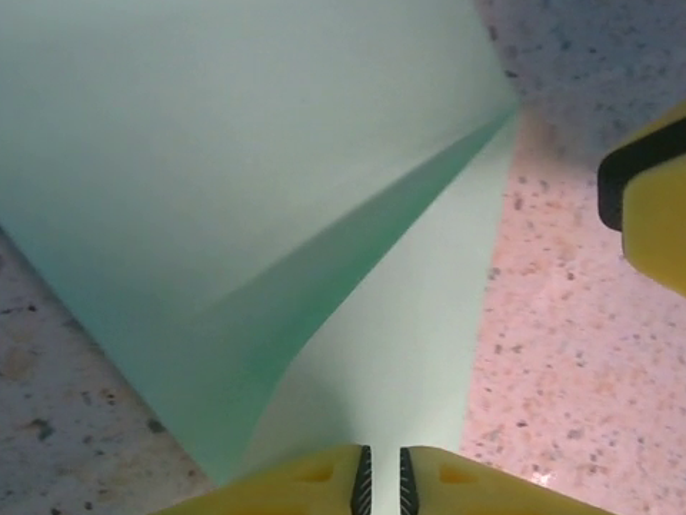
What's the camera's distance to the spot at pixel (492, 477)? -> about 74 mm
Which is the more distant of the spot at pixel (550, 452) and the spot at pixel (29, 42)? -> the spot at pixel (550, 452)
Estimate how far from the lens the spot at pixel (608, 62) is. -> about 146 mm
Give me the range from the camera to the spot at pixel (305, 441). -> about 112 mm
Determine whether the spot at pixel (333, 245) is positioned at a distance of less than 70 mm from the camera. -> no
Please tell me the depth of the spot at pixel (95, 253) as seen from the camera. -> about 93 mm
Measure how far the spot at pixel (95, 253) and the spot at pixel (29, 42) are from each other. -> about 33 mm
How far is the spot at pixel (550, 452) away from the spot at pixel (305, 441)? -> about 74 mm
